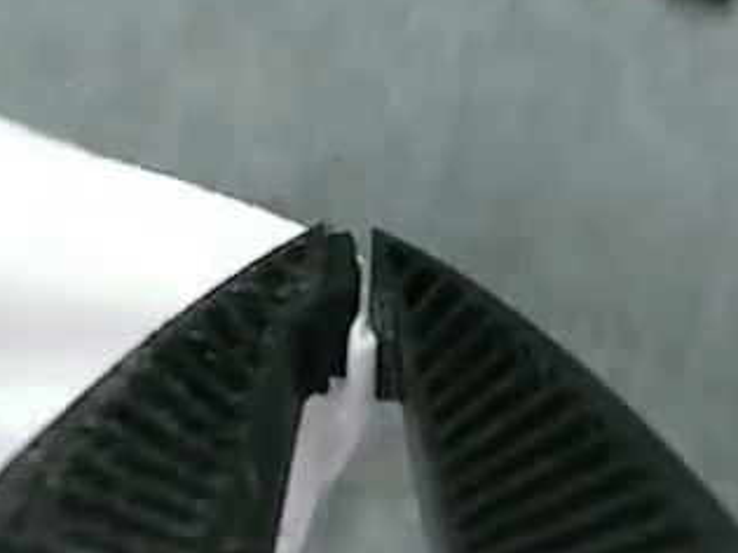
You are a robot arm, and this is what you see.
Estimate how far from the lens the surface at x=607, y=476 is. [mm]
97 millimetres from the camera.
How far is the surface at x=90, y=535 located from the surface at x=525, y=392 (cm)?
It comes to 4.4 centimetres.
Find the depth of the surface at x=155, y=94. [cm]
Maybe 35.7 centimetres.
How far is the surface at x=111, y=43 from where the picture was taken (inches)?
Somewhere near 14.2 inches.
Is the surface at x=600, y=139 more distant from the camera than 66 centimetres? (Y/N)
N
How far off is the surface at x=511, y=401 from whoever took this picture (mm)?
I'd say 108 millimetres.
